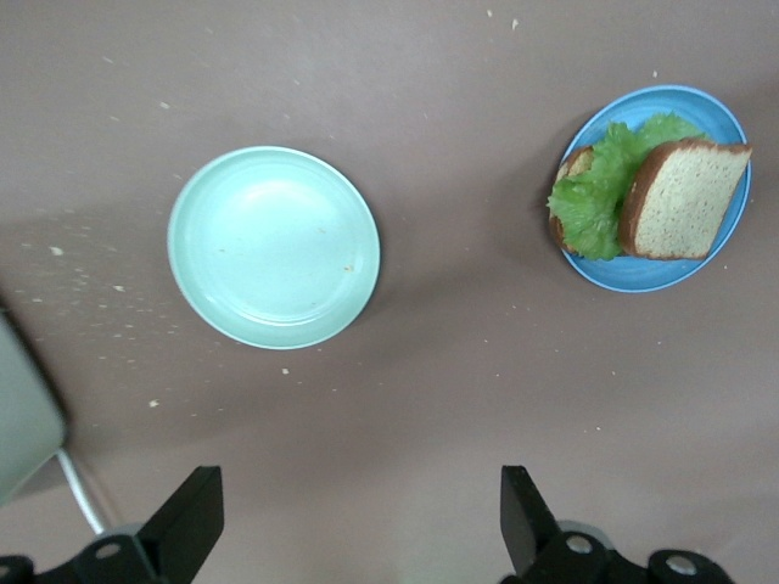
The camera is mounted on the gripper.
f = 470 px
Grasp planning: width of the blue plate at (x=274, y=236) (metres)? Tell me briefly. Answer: I'd estimate 0.198 metres.
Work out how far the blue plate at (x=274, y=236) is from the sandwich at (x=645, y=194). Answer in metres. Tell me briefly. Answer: That's roughly 0.336 metres.
